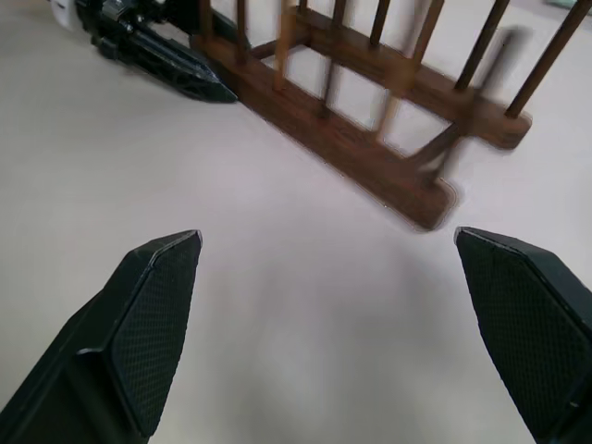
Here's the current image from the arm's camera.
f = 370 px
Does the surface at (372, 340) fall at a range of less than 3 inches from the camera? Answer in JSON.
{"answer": false}
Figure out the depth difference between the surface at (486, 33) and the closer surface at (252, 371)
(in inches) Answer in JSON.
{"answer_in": 3.9}
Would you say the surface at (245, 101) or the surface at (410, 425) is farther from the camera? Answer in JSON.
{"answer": "surface at (245, 101)"}
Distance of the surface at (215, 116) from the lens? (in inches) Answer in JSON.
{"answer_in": 9.5}
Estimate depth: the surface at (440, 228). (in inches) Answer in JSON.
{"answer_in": 7.6}
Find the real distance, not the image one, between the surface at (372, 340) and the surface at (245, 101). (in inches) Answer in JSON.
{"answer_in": 6.7}
